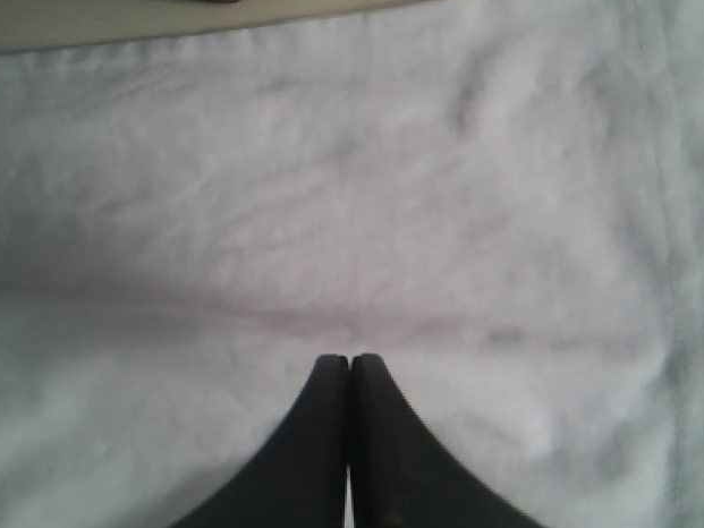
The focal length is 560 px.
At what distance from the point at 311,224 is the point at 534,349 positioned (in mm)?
83

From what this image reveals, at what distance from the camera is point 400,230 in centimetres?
18.7

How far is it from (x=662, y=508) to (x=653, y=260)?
7.5 centimetres

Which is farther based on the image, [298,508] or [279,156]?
[279,156]

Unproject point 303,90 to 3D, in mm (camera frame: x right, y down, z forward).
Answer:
(-17, -61, 194)

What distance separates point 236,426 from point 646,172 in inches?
6.18

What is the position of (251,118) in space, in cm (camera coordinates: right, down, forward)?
(-3.6, -5.2, 19.6)

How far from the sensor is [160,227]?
0.654 feet

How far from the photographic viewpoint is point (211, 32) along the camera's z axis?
20.0cm

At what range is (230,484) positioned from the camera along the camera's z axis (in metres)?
0.073

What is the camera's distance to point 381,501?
0.224 feet

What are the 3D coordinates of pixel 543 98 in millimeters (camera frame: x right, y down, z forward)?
(63, -54, 182)

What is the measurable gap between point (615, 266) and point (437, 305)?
0.056 meters

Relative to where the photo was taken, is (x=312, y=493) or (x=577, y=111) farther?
(x=577, y=111)

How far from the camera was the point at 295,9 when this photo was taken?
195mm

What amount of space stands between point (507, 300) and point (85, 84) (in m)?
0.170

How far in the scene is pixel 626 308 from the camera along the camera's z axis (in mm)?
176

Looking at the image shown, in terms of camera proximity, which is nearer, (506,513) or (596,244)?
(506,513)

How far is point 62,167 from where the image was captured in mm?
205

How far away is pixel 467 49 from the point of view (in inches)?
7.32

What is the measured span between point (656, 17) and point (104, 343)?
21.5cm
